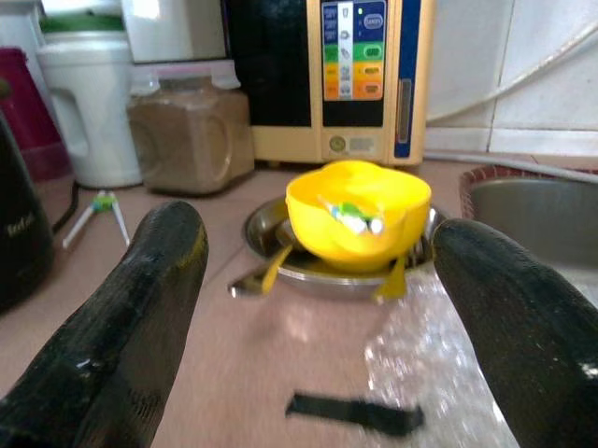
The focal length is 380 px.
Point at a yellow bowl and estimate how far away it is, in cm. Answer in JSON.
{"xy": [397, 195], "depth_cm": 31.3}
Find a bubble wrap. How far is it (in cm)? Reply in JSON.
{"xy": [422, 363], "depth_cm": 17.7}
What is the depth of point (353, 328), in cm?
22.8
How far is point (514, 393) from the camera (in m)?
0.071
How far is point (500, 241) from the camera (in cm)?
8.5
